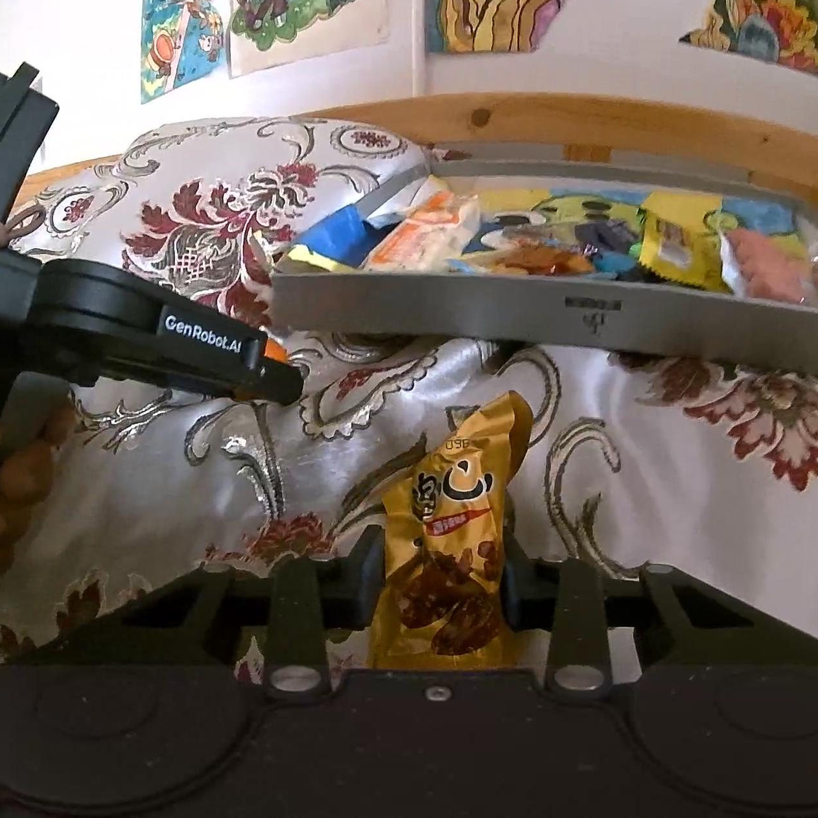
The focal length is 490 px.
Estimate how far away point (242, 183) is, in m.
0.332
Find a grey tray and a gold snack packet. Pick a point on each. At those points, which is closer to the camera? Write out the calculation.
Grey tray: at (595, 323), depth ≈ 20.2 cm
Gold snack packet: at (446, 546), depth ≈ 12.3 cm
Depths: 12.3 < 20.2
Answer: gold snack packet
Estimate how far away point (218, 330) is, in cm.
13.8
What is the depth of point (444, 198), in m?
0.312
